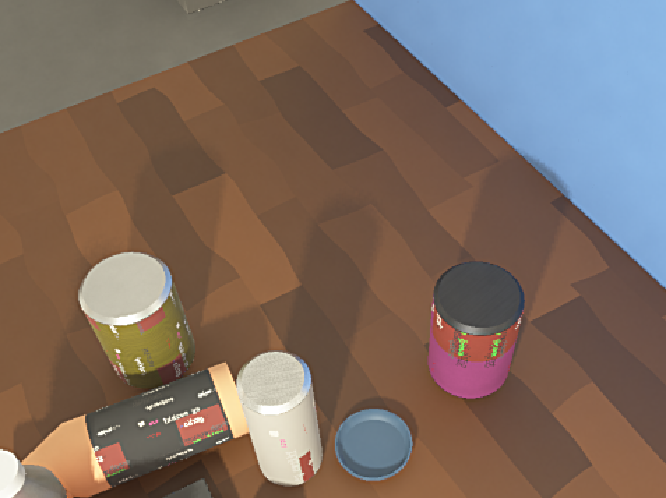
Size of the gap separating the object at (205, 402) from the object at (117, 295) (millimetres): 22 millimeters
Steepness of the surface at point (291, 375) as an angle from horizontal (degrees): 0°
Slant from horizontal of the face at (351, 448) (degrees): 0°
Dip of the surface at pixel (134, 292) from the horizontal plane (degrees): 0°
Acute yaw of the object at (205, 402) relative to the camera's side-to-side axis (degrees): 22°
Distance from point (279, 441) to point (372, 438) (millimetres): 116 millimeters
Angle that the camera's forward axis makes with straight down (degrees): 40°
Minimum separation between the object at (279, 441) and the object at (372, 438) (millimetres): 11 millimeters
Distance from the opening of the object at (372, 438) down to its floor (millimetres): 9 millimeters
